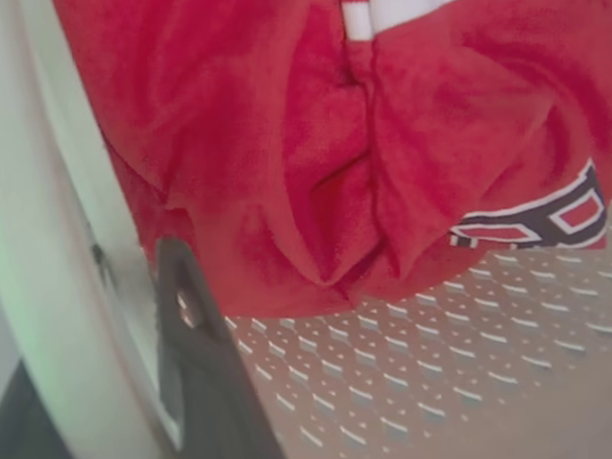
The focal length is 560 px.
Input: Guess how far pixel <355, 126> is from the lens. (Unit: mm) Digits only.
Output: 189
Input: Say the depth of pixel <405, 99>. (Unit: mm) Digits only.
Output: 188
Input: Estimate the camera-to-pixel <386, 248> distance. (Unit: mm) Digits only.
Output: 203
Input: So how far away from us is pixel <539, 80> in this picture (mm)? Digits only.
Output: 202
